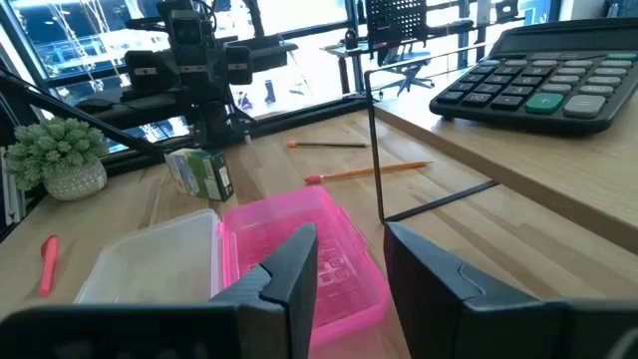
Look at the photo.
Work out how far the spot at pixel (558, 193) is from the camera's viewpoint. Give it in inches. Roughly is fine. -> It's 6 inches away.
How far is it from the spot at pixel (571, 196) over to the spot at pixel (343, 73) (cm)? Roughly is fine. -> It comes to 279 centimetres.
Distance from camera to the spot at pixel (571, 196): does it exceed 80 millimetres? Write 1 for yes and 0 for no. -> 1
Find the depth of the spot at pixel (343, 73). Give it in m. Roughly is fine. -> Maybe 2.78 metres.
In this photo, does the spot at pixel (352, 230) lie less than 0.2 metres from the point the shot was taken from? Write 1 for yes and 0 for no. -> 0
